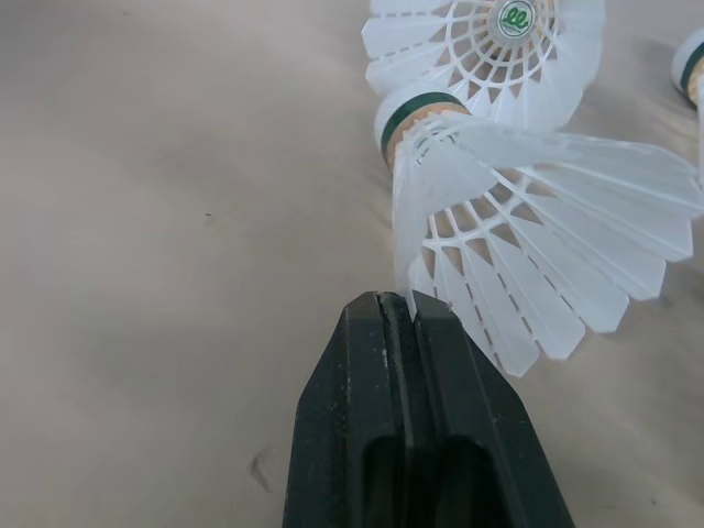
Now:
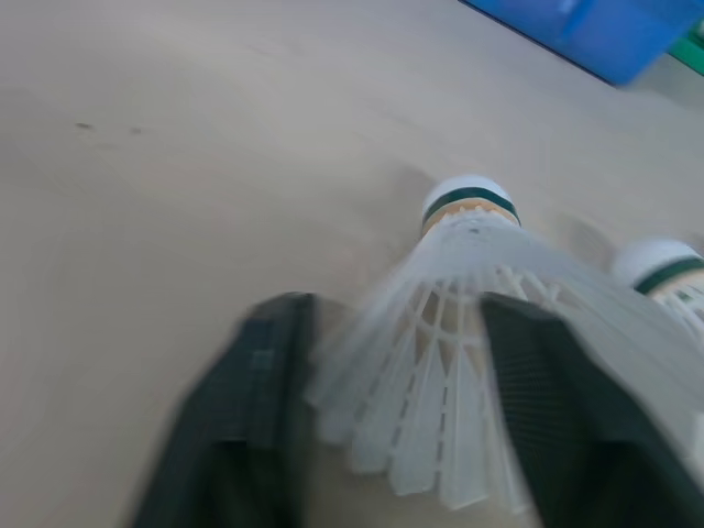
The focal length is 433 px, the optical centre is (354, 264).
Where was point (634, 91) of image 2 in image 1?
out of view
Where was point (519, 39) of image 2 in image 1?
out of view
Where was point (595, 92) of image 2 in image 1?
out of view
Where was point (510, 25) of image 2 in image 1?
out of view
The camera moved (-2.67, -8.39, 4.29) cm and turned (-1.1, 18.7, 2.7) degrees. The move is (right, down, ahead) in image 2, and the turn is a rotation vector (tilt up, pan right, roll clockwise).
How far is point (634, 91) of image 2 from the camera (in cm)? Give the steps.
Same point in image 1: out of view, so can't triangulate
Depth by eye ≈ 29.0 cm
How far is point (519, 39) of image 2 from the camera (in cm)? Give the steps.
Same point in image 1: out of view, so can't triangulate
Depth by eye ≈ 28.4 cm
